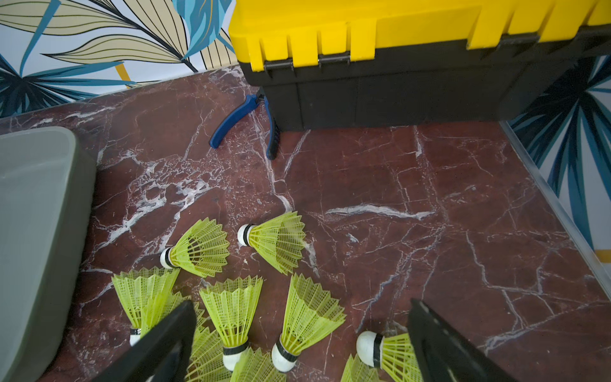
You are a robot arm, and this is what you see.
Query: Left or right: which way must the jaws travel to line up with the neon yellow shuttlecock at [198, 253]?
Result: left
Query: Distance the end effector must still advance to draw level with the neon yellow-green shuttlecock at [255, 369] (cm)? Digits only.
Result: 5.4
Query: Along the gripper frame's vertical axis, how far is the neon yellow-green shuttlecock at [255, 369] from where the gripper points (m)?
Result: down by 0.159
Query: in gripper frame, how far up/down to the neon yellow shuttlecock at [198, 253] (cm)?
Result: down by 9.4
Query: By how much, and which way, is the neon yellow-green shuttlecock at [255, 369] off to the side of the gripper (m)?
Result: left by 0.045
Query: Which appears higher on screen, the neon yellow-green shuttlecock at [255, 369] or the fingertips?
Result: the fingertips
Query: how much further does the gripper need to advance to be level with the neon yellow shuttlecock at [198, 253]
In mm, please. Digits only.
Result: 136
